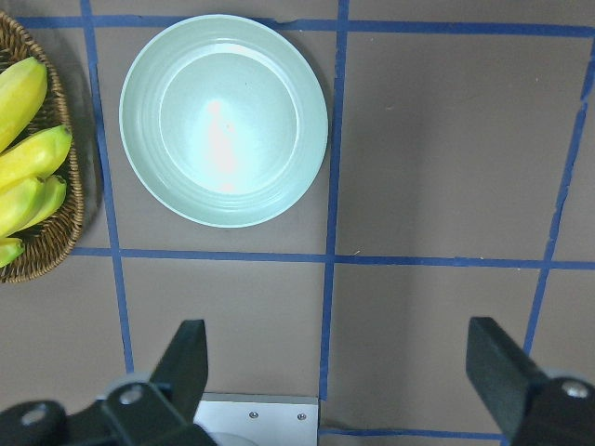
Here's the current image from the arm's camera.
Input: how far left right up down to get on the pale mint plate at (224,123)
Output: Approximately 9.7 cm to the left and 7.8 cm up.
Input: gripper pushed 14 cm where it points... still short of the pale mint plate? Reply YES or NO.
Output: YES
